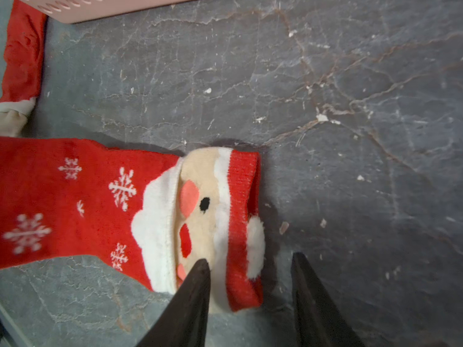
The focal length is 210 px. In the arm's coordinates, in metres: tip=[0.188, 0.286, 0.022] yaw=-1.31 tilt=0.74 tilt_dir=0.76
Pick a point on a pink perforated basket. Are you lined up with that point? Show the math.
Pink perforated basket: pixel (73, 1)
Spot straight below the gripper: (248, 275)
Gap right in the picture: about -0.152 m
Gap up in the picture: about 0.180 m
Picture right, in the arm's axes = (cos(yaw), sin(yaw)) = (cos(-1.31), sin(-1.31)) = (0.258, -0.966)
Picture up, in the arm's axes = (-sin(yaw), cos(yaw)) = (0.966, 0.258)
Move = gap right * picture right + gap up * picture up = -0.152 * (0.258, -0.966) + 0.180 * (0.966, 0.258) = (0.135, 0.193) m
Target = tip + move = (0.188, 0.286) + (0.135, 0.193) = (0.323, 0.479) m
Length of the move = sqrt(0.135^2 + 0.193^2) = 0.236 m
Lined up (within 0.02 m)? 0.236 >= 0.02, so no
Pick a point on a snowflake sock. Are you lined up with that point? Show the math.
Snowflake sock: pixel (65, 197)
Spot straight below the gripper: (248, 275)
Gap right in the picture: about -0.137 m
Gap up in the picture: about 0.031 m
Picture right, in the arm's axes = (cos(yaw), sin(yaw)) = (cos(-1.31), sin(-1.31)) = (0.258, -0.966)
Picture up, in the arm's axes = (-sin(yaw), cos(yaw)) = (0.966, 0.258)
Move = gap right * picture right + gap up * picture up = -0.137 * (0.258, -0.966) + 0.031 * (0.966, 0.258) = (-0.005, 0.140) m
Target = tip + move = (0.188, 0.286) + (-0.005, 0.140) = (0.183, 0.426) m
Length of the move = sqrt((-0.005)^2 + 0.140^2) = 0.140 m
Lined up (within 0.02 m)? 0.140 >= 0.02, so no
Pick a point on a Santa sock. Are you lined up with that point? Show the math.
Santa sock: pixel (4, 119)
Spot straight below the gripper: (248, 275)
Gap right in the picture: about -0.264 m
Gap up in the picture: about 0.101 m
Picture right, in the arm's axes = (cos(yaw), sin(yaw)) = (cos(-1.31), sin(-1.31)) = (0.258, -0.966)
Picture up, in the arm's axes = (-sin(yaw), cos(yaw)) = (0.966, 0.258)
Move = gap right * picture right + gap up * picture up = -0.264 * (0.258, -0.966) + 0.101 * (0.966, 0.258) = (0.029, 0.281) m
Target = tip + move = (0.188, 0.286) + (0.029, 0.281) = (0.217, 0.567) m
Length of the move = sqrt(0.029^2 + 0.281^2) = 0.282 m
Lined up (within 0.02 m)? 0.282 >= 0.02, so no
